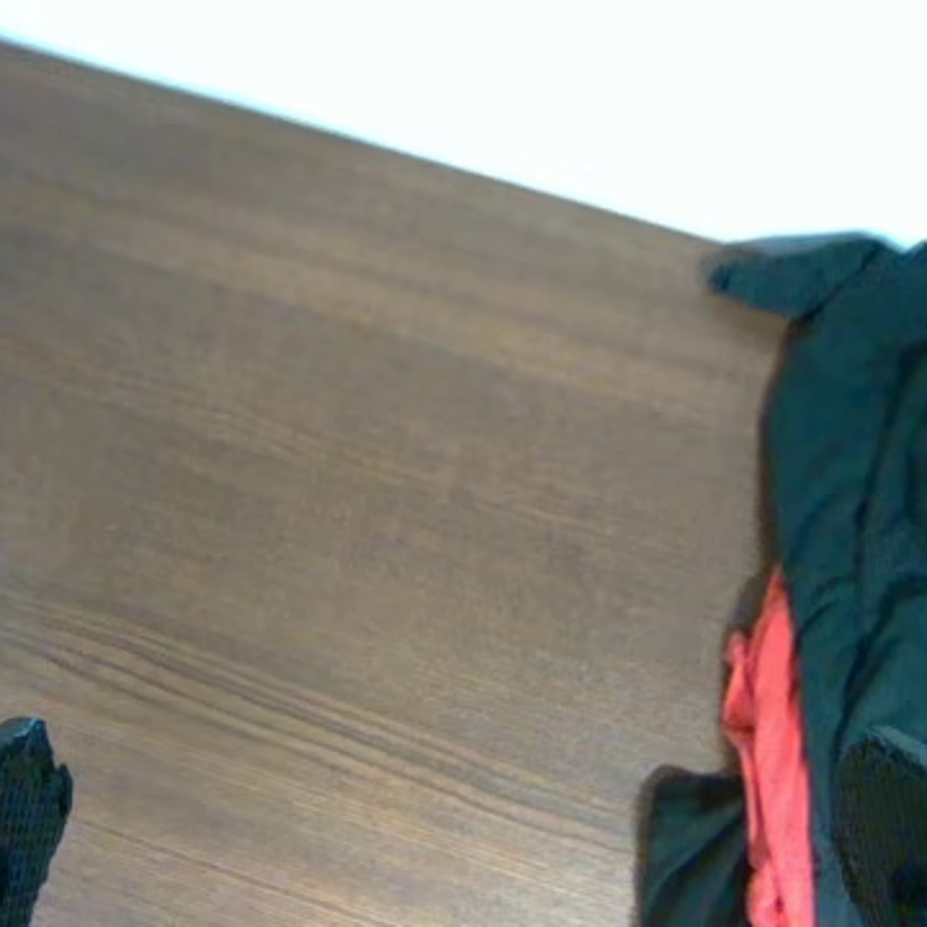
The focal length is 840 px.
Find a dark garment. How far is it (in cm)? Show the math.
Position in the image: (696, 863)
Opposite edges: (645, 849), (745, 849)
Apparent size = 745 − 645 = 100 px
Actual size ≈ 5.4 cm
Distance = focal length × actual size / apparent size = 840 × 5.4 / 100 = 45.4 cm
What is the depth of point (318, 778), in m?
0.467
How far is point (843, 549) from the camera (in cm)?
50.9
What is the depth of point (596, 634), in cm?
50.7
